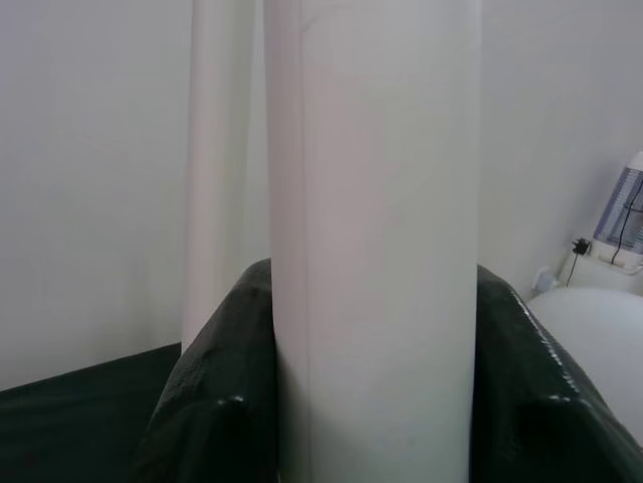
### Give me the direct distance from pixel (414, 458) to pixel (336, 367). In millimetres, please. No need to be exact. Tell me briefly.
Somewhere around 18 millimeters.

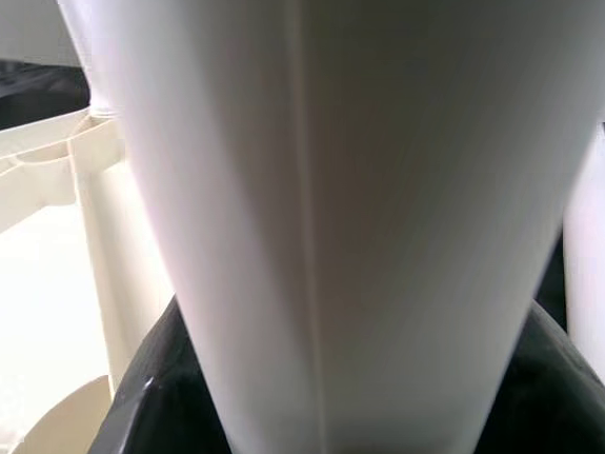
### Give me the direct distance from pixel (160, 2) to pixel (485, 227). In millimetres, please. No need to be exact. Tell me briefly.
Somewhere around 44 millimeters.

